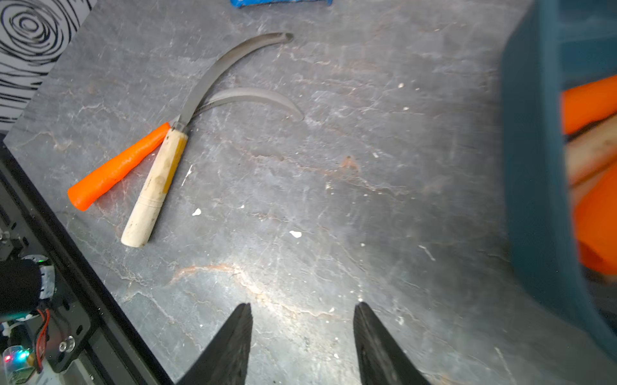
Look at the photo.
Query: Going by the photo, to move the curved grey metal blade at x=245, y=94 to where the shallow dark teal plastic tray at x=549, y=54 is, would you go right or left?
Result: right
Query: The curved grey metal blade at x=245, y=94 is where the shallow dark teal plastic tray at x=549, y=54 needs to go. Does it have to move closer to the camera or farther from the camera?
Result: farther
